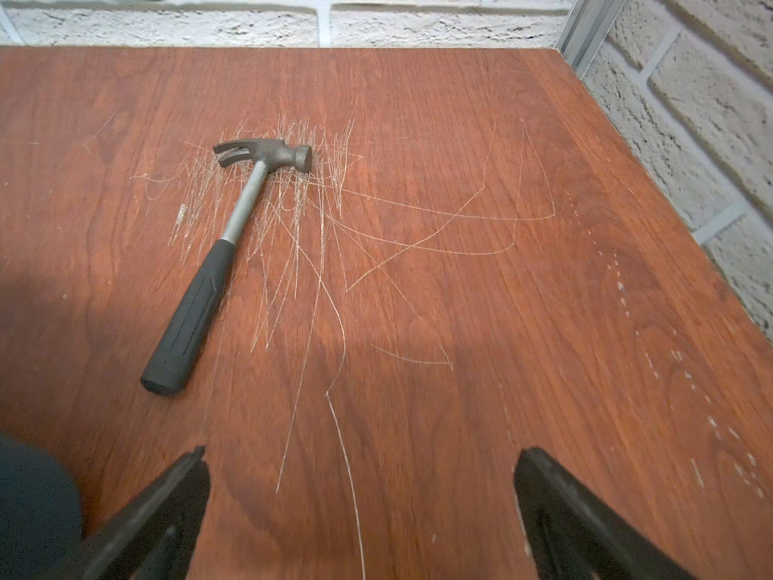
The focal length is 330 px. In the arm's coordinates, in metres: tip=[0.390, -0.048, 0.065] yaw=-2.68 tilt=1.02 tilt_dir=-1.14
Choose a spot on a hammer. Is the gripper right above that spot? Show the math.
Hammer: pixel (226, 245)
Where the gripper would land: (365, 481)
Error right in the image ≈ -0.077 m
Error up in the image ≈ 0.102 m
Image right, in the arm's axes = (cos(yaw), sin(yaw)) = (cos(-2.68), sin(-2.68)) = (-0.895, -0.445)
Image up, in the arm's axes = (-sin(yaw), cos(yaw)) = (0.445, -0.895)
Move = error right × image right + error up × image up = -0.077 × (-0.895, -0.445) + 0.102 × (0.445, -0.895) = (0.114, -0.057) m
New position = tip + move = (0.390, -0.048) + (0.114, -0.057) = (0.504, -0.105) m
Length of the move = √(0.114² + (-0.057)²) = 0.127 m
Lined up (within 0.02 m)? 0.127 ≥ 0.02, so no
